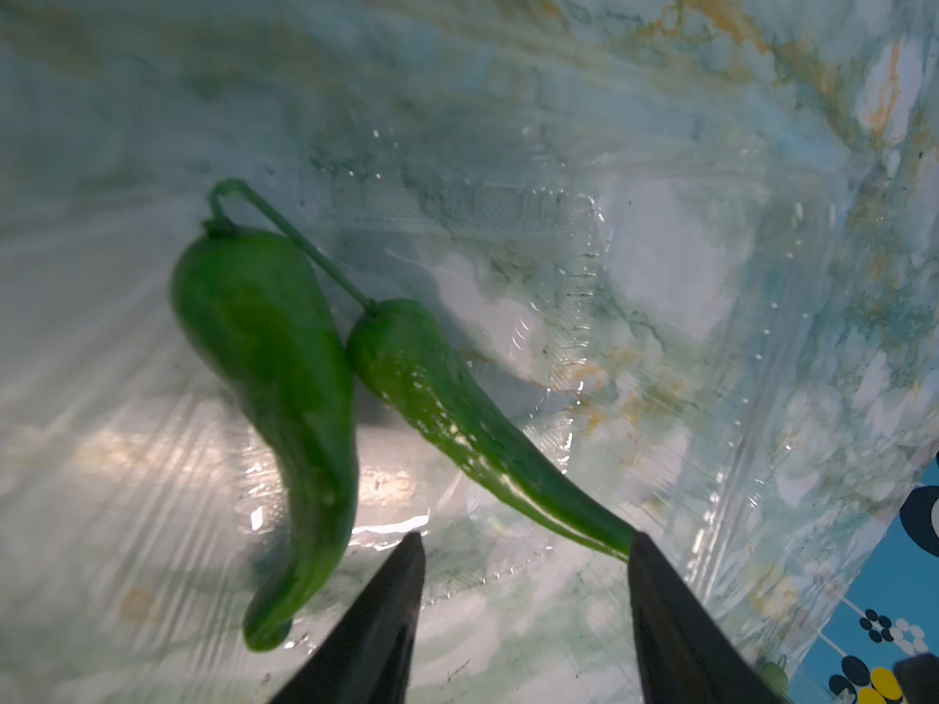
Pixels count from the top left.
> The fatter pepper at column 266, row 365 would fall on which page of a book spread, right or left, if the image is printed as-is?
left
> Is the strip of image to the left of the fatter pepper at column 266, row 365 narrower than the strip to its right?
yes
